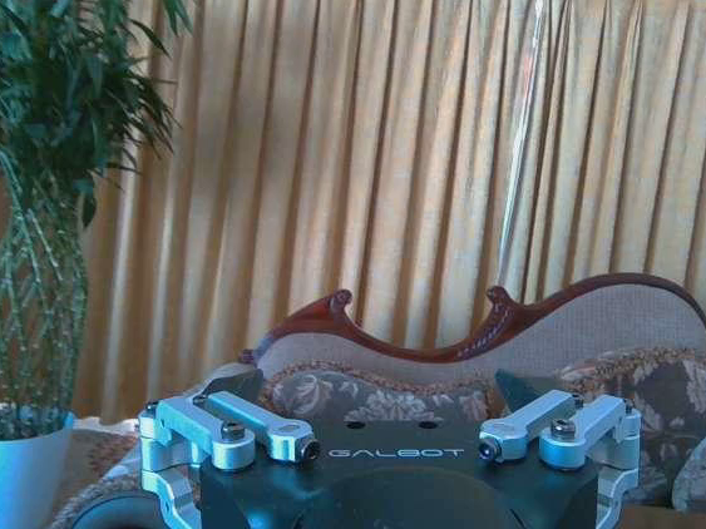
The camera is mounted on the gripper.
* **real distance the spot at x=359, y=214 to the spot at x=602, y=286:** 1.06m
* **farther from lens, the spot at x=660, y=203 or the spot at x=602, y=286:** the spot at x=660, y=203
* **the spot at x=640, y=310 z-depth:** 1.73m
* **lens-to-spot at x=571, y=24 distance:** 2.27m
* **the spot at x=255, y=72 camera range:** 2.26m
* **the spot at x=359, y=214 camera distance:** 2.29m
* **Distance (the spot at x=640, y=310, the spot at x=255, y=72):** 1.88m
